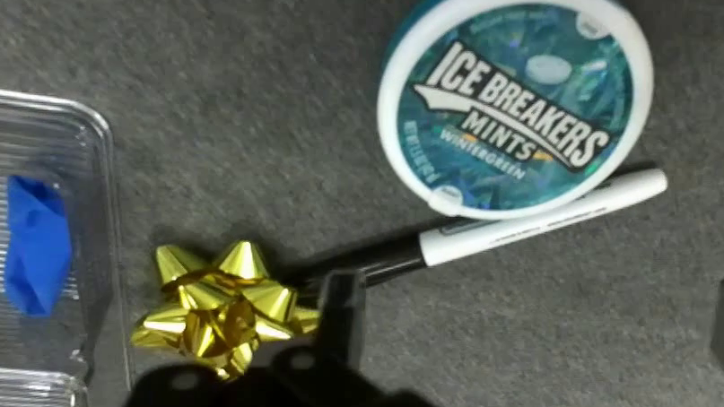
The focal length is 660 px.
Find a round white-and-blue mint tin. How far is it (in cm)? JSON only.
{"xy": [517, 83], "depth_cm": 18.3}
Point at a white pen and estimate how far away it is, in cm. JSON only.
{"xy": [417, 251], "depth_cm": 23.8}
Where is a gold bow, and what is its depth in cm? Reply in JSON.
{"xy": [233, 309], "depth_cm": 23.0}
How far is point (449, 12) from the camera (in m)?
0.17
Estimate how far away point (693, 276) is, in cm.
26.5
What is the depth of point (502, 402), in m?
0.31
